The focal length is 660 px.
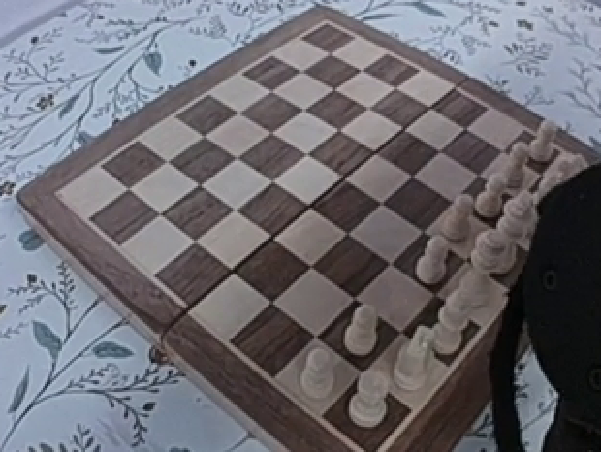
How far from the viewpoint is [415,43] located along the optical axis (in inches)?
20.82

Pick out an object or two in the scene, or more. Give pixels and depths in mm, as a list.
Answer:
- board [251,177]: 391 mm

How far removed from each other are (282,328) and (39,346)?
0.138 meters

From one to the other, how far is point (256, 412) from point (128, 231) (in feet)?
0.427

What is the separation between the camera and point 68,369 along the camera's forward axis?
335mm

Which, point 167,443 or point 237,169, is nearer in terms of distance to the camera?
point 167,443

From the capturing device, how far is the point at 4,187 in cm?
42.0

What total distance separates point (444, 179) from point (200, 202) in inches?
5.76

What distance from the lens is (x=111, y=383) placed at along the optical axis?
331 millimetres

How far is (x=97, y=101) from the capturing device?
474 millimetres

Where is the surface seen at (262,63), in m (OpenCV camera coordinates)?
(-0.028, -0.116, 0.464)

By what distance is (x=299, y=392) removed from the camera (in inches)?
11.95

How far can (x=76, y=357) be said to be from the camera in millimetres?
340

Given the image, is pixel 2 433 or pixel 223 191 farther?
pixel 223 191

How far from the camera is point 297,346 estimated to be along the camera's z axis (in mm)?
320

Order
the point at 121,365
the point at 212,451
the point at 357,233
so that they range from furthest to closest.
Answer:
1. the point at 357,233
2. the point at 121,365
3. the point at 212,451

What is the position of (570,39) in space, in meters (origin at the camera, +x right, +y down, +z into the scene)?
(0.242, -0.172, 0.550)

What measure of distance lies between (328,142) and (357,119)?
0.030 metres
